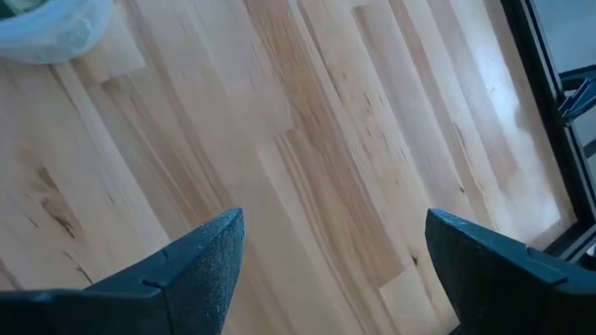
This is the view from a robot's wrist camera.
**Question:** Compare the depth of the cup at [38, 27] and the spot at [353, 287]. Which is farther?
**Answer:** The spot at [353, 287] is further away.

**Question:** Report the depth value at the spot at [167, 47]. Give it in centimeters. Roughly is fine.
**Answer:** 24 centimeters or so.

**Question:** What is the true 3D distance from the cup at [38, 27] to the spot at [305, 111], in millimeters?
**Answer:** Looks like 177 millimeters.

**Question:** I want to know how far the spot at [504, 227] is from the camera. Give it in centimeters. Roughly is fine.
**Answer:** Somewhere near 34 centimeters.

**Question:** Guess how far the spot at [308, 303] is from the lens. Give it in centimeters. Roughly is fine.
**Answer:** The camera is 27 centimeters from the spot at [308, 303].

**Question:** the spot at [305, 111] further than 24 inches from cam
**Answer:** No.

